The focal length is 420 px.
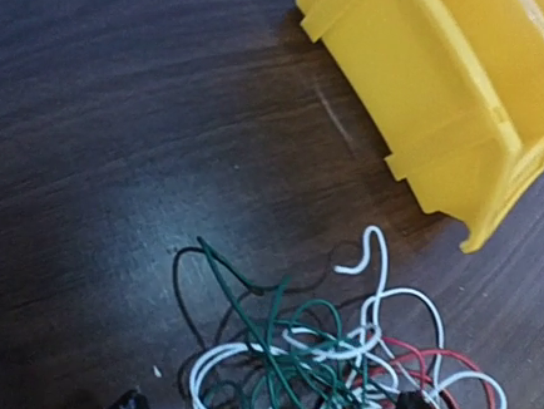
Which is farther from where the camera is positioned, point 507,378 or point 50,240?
point 507,378

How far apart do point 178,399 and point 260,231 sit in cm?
7.9

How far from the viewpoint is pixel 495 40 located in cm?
23.6

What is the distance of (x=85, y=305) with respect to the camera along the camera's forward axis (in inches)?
5.77

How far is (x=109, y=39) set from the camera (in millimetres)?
179

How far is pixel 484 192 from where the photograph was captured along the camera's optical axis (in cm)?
17.8

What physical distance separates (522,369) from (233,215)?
21.7cm

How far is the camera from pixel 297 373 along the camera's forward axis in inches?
6.76

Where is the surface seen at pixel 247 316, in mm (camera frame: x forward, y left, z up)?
(172, 10, -47)

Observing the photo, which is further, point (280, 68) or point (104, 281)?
point (280, 68)

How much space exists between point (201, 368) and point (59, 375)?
5.6 centimetres

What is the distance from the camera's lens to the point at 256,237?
0.18m

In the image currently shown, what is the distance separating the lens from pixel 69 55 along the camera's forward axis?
6.64 inches

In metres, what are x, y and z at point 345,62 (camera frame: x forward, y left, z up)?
(0.221, -0.041, 0.078)

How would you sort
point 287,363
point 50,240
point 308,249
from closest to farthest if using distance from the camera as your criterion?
point 50,240 → point 287,363 → point 308,249

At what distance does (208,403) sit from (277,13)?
203 mm

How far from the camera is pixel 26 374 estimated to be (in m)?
0.13

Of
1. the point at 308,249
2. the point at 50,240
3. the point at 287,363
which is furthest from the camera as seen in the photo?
the point at 308,249

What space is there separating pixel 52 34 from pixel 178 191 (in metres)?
0.10

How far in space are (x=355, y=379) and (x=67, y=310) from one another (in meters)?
0.13

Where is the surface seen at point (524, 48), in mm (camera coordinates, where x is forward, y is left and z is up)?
(222, -160, 98)

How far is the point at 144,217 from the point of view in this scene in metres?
0.17

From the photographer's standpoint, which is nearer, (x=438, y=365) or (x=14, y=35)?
(x=14, y=35)
